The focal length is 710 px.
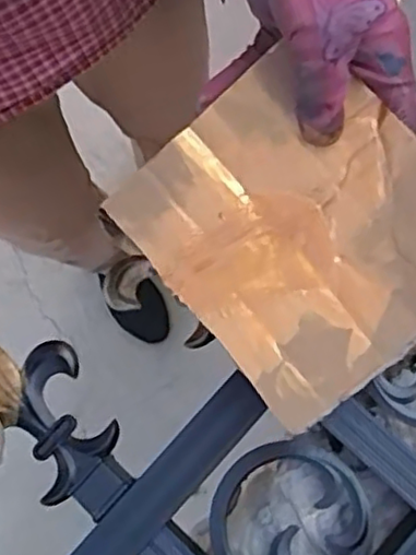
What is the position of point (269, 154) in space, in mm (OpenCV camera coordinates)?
(30, -61, 353)

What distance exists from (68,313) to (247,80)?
93.3cm

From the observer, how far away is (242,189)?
1.174 ft

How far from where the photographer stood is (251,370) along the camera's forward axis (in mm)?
362

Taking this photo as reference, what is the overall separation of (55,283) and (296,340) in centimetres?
93.1

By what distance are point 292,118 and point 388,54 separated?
0.182 feet

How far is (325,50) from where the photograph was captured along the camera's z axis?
0.304m

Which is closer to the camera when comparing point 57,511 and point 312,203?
point 312,203

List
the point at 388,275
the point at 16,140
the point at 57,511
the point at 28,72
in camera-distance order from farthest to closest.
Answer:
the point at 57,511, the point at 16,140, the point at 28,72, the point at 388,275

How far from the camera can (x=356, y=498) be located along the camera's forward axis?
0.438 metres

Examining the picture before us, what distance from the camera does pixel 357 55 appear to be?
317 mm

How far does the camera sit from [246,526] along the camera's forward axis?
1.524 feet

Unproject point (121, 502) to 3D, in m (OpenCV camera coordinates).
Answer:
(-0.053, 0.137, 0.443)

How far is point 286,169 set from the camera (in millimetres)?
353

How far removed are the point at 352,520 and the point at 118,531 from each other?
14.7 cm

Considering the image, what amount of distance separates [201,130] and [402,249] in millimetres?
115

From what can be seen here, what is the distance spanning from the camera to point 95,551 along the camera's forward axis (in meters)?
0.443

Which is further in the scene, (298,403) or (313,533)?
(313,533)

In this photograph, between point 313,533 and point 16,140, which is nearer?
point 313,533

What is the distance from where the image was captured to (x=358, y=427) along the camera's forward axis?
17.31 inches

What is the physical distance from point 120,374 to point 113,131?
419 mm

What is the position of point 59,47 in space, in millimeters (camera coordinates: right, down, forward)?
(-86, -134, 421)

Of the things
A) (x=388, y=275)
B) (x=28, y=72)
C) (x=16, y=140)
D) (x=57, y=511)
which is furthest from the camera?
(x=57, y=511)
